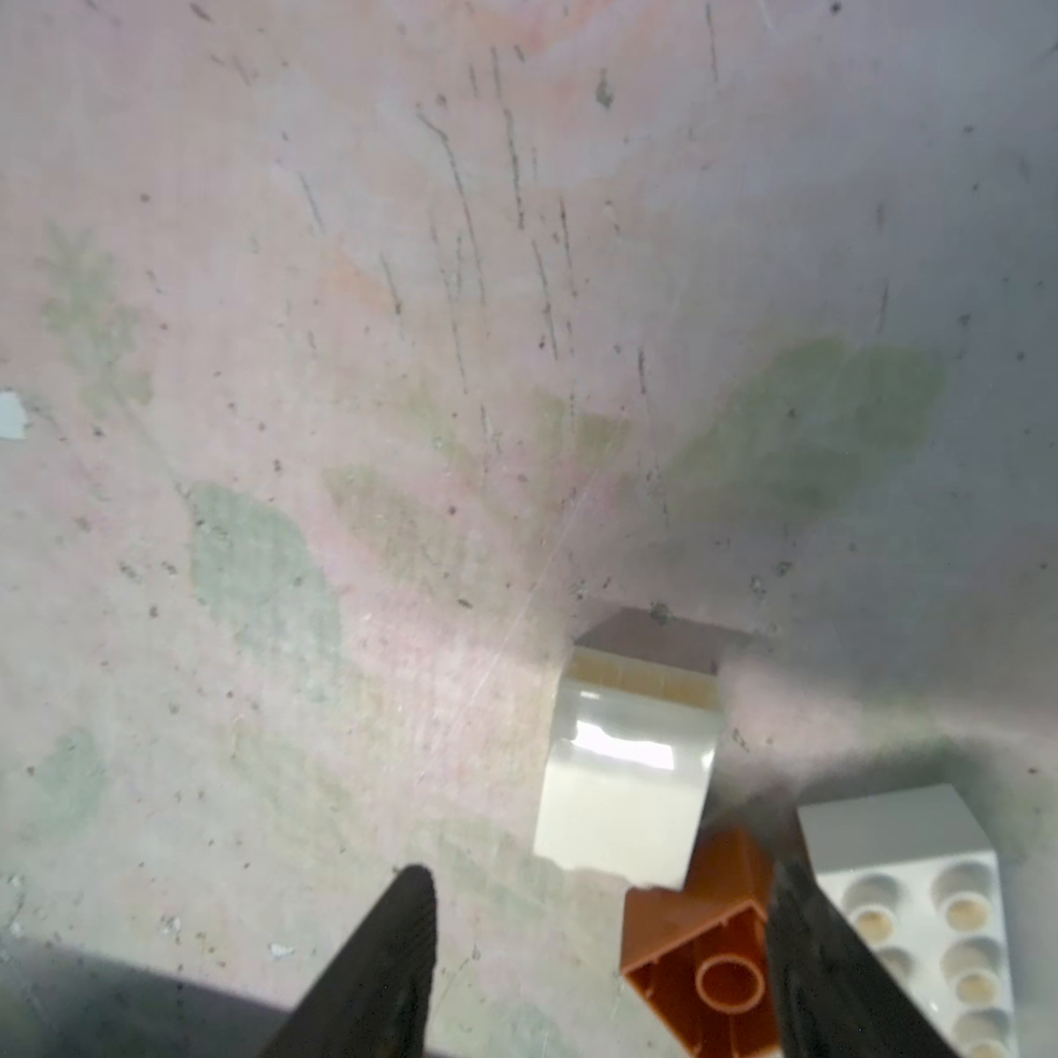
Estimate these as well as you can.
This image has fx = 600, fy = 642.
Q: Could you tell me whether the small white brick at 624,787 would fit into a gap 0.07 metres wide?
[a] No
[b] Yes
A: [b] Yes
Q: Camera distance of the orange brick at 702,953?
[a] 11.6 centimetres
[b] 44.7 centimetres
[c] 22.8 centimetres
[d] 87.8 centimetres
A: [a] 11.6 centimetres
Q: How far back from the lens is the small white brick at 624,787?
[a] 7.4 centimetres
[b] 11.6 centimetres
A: [b] 11.6 centimetres
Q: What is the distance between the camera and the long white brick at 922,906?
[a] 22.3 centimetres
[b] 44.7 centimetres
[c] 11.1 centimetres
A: [c] 11.1 centimetres
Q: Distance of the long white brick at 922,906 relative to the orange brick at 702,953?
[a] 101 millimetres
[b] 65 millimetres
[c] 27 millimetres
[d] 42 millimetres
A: [d] 42 millimetres
